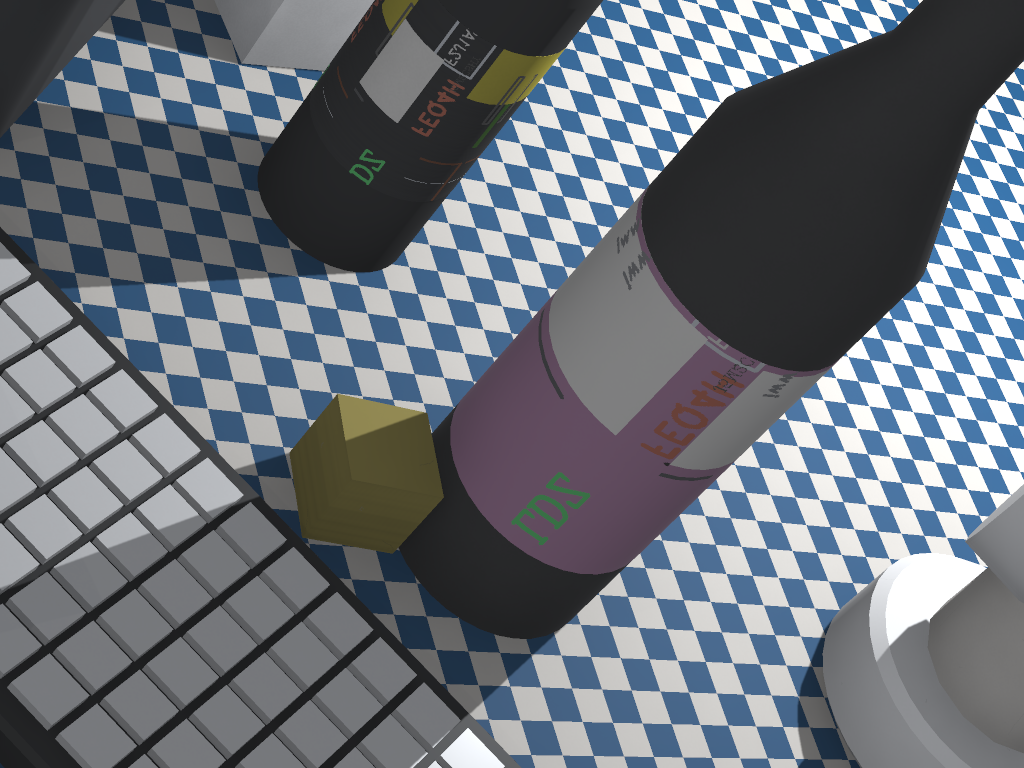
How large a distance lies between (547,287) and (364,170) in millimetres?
115

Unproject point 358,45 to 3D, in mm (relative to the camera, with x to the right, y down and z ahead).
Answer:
(-51, -113, 800)

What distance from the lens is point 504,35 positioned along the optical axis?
0.767 metres

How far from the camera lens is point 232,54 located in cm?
88.4

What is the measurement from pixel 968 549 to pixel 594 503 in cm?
26.6

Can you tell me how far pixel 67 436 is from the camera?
2.326 feet

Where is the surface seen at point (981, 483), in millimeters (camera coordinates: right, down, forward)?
(191, 40, 976)

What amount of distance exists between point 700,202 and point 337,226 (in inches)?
7.71

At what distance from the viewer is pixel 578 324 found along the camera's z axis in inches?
27.95

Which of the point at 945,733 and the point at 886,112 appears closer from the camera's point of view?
the point at 886,112

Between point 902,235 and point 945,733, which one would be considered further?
point 945,733

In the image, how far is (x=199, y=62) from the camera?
2.858ft

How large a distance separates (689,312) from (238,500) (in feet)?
0.506

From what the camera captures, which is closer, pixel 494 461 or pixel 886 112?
pixel 886 112

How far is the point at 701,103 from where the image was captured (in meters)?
1.035

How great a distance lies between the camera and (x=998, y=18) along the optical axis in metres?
0.622

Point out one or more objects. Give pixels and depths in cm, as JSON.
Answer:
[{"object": "block", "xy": [365, 474], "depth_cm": 74.2}]

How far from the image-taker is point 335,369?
813 mm
